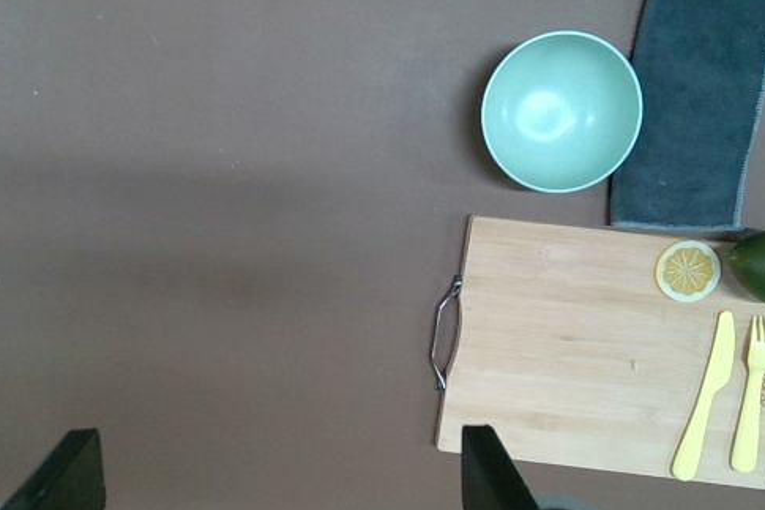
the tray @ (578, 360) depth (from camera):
58.2 centimetres.
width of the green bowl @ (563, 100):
13.1 centimetres.
